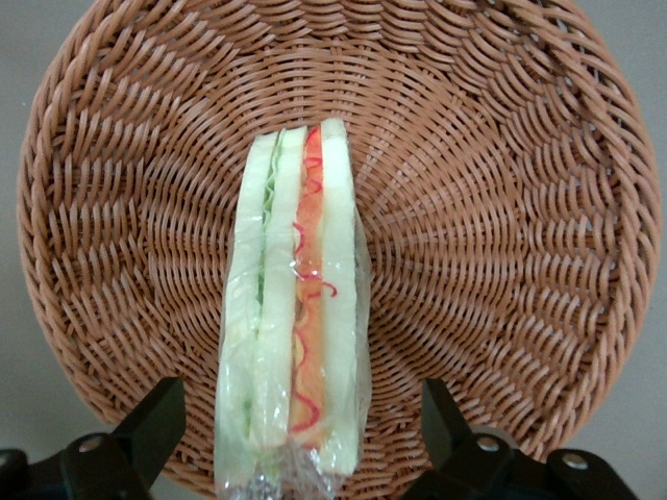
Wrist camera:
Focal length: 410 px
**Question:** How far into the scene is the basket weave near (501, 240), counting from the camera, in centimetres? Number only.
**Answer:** 21.9

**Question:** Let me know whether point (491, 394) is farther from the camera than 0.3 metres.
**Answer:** nope

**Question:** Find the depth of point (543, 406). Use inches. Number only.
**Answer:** 7.9

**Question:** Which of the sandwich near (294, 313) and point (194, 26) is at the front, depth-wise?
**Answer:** sandwich near (294, 313)

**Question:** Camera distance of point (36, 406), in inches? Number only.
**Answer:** 11.3

